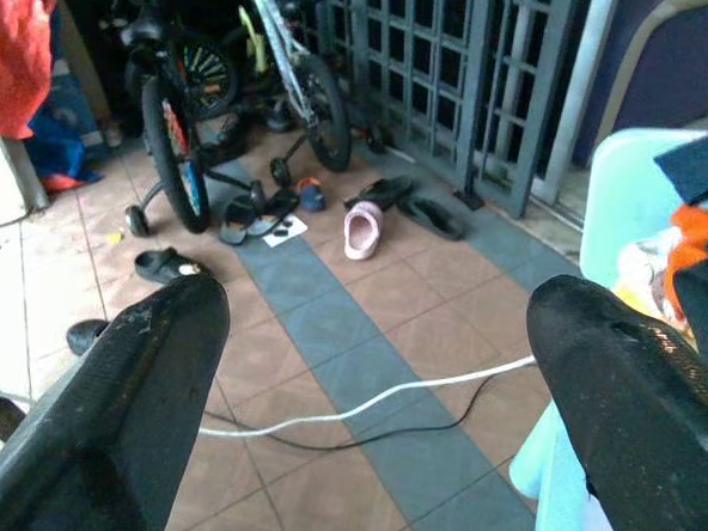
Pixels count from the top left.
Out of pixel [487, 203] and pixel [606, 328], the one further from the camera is pixel [487, 203].
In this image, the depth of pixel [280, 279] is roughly 4.0ft.
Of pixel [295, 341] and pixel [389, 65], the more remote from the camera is pixel [389, 65].
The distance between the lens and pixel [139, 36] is 4.0ft.
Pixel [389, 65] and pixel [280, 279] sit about 2.6ft from each other.
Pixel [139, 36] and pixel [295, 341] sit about 2.9ft from each other.
